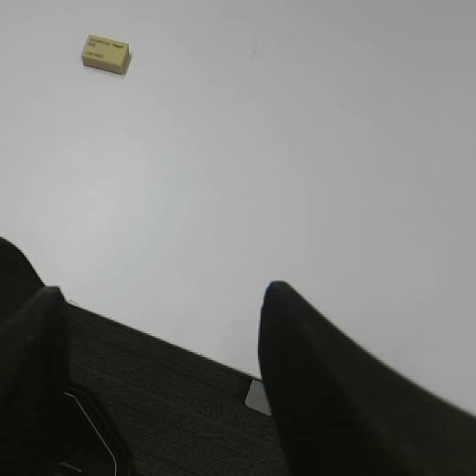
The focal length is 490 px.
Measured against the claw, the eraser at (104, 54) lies left.
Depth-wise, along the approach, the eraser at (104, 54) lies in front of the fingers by 28.2 cm.
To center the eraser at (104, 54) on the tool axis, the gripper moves 4.1 cm left and 3.5 cm up.
